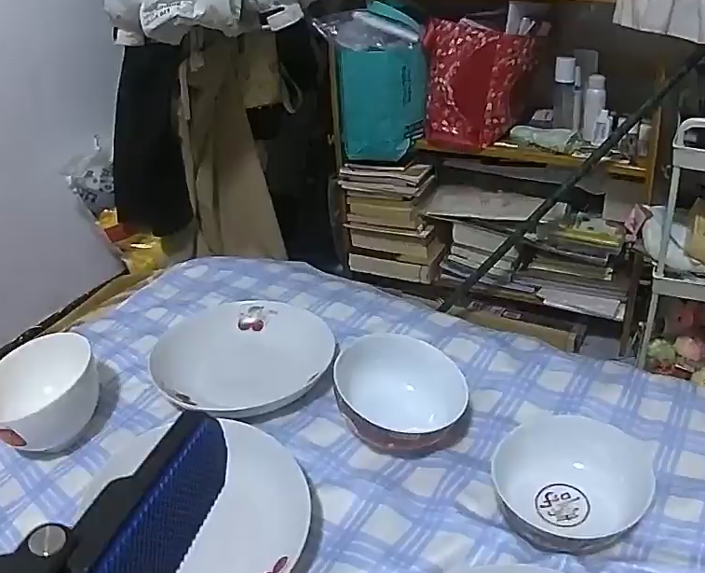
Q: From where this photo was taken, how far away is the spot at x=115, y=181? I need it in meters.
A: 1.256
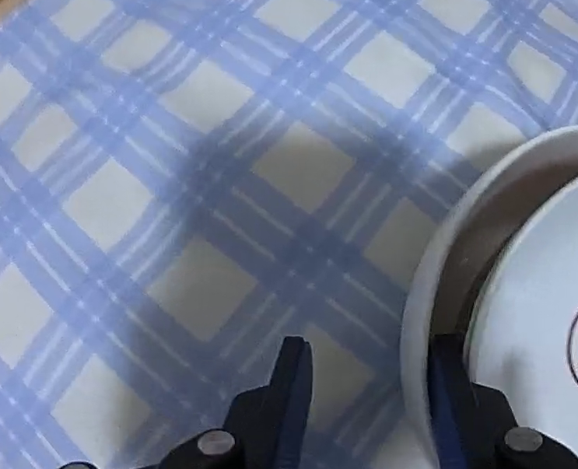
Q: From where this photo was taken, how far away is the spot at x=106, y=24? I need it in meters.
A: 0.208
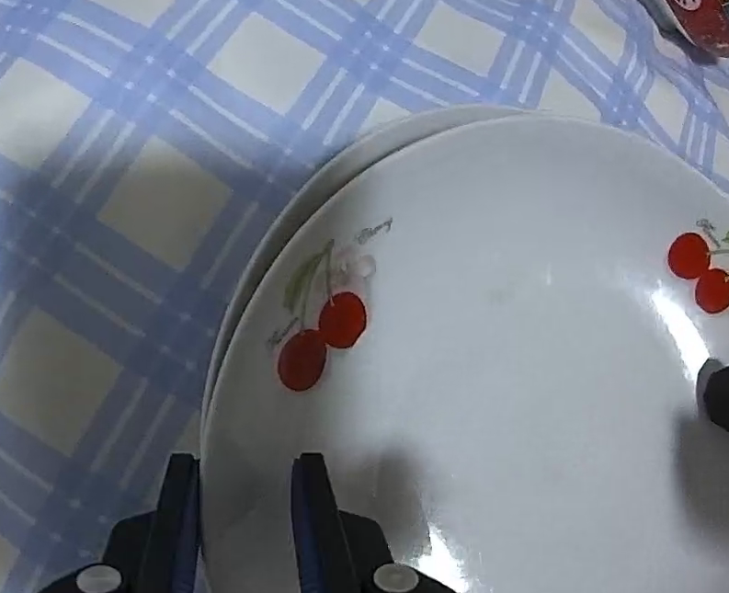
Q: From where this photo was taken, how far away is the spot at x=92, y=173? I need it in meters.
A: 0.139
